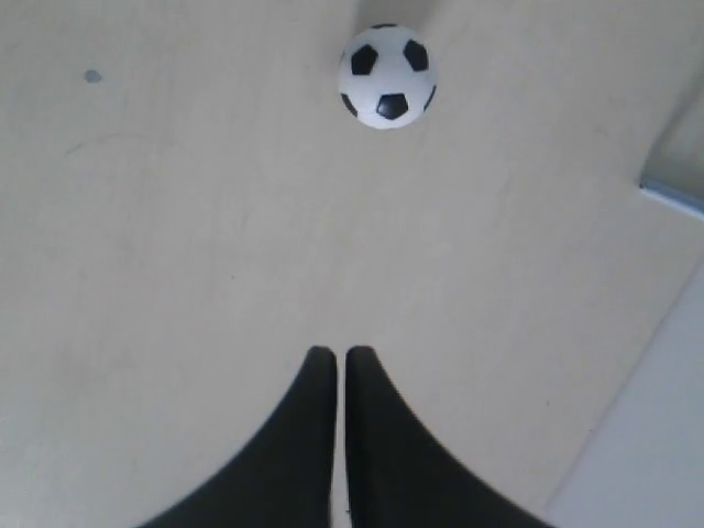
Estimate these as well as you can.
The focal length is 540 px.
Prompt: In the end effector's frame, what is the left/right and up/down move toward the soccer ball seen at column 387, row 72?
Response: To center the soccer ball seen at column 387, row 72 on the tool axis, the gripper moves 1.4 centimeters to the right and 6.2 centimeters up.

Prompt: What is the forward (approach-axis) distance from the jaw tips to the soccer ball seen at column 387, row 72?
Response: The remaining forward travel before the fingers are even with the soccer ball seen at column 387, row 72 is 8.6 centimeters.

